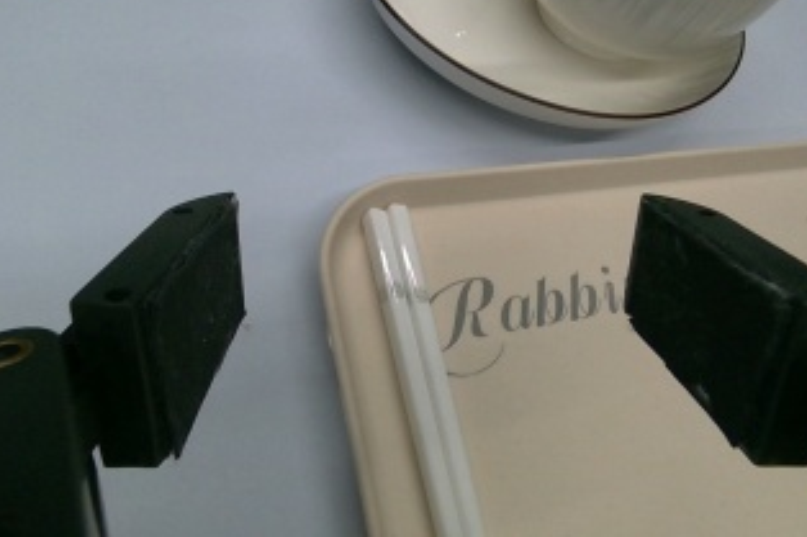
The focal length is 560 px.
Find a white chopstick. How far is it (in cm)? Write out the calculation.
Location: (389, 229)
Edges: (398, 379), (443, 368)
Span in the image = √((443 - 398)² + (379 - 368)²) = 46 px
Physical span ≈ 1.4 cm
Depth = focal length · physical span / span in the image = 560 · 1.4 / 46 = 17.0 cm
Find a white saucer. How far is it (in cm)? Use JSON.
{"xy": [453, 1], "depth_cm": 25.8}
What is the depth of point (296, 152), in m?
0.21
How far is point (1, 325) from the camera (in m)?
0.16
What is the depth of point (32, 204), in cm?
17.4
